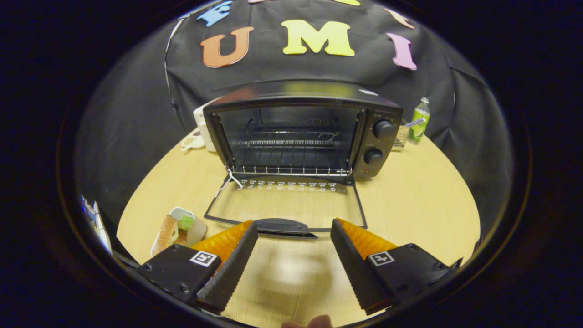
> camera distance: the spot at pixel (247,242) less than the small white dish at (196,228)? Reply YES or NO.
YES
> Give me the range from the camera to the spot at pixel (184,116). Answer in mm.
approx. 753 mm
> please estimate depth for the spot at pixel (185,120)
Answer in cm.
approx. 77.3 cm
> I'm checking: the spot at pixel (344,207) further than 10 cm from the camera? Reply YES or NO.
YES
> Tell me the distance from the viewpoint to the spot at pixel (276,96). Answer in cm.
approx. 18.4 cm
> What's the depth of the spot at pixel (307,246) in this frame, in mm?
approx. 196 mm
